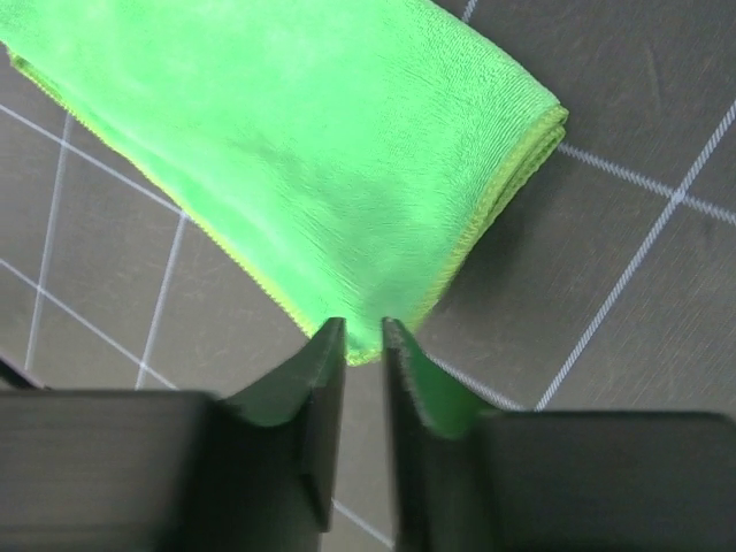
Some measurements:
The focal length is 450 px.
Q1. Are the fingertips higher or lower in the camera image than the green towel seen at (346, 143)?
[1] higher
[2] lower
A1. [2] lower

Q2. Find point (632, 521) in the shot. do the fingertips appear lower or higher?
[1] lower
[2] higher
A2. [2] higher

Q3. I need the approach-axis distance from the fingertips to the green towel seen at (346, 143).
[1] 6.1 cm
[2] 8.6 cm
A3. [2] 8.6 cm

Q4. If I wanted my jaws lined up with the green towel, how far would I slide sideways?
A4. Left 0.8 cm.

